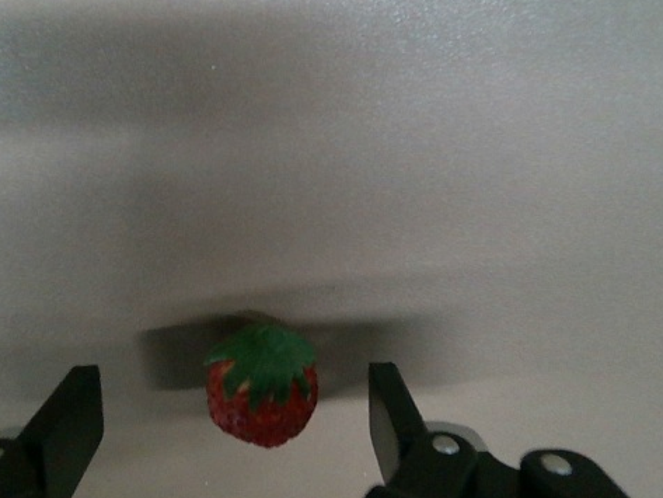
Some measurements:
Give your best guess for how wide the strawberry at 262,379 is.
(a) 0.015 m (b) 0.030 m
b
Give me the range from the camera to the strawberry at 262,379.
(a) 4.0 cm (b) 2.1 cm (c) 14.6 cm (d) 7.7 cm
c
